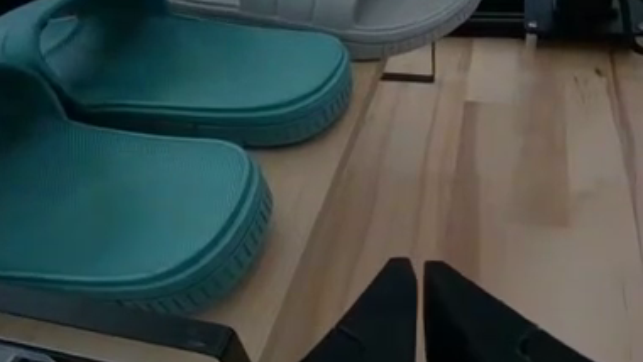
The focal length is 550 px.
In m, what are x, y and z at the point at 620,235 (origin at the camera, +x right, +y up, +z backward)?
(0.220, -0.041, -0.385)

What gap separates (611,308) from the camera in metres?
0.345

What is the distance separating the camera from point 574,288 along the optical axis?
362 mm

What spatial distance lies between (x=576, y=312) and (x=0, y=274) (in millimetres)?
324

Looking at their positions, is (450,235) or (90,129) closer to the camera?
(90,129)

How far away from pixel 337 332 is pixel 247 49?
26.3cm

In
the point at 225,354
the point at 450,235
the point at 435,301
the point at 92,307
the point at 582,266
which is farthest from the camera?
the point at 450,235

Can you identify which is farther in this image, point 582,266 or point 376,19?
point 582,266

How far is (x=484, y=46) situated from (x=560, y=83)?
0.333 feet

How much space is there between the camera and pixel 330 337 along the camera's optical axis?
0.073 meters

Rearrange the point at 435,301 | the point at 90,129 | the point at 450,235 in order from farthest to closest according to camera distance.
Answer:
the point at 450,235 → the point at 90,129 → the point at 435,301

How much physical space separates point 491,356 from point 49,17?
292mm

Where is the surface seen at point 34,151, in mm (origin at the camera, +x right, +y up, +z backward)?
(-136, 14, -271)

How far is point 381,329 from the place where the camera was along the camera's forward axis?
7.4 cm

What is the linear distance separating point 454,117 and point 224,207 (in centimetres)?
34.9

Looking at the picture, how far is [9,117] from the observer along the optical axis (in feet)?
0.935

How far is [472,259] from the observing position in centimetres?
39.2

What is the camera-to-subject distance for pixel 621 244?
380 millimetres

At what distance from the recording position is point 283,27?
331 millimetres

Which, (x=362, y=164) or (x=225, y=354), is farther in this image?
(x=362, y=164)

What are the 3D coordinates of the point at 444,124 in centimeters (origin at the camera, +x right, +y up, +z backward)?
(11.5, 5.3, -50.7)

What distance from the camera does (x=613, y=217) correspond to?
0.398 m

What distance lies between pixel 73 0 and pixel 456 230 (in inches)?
11.51
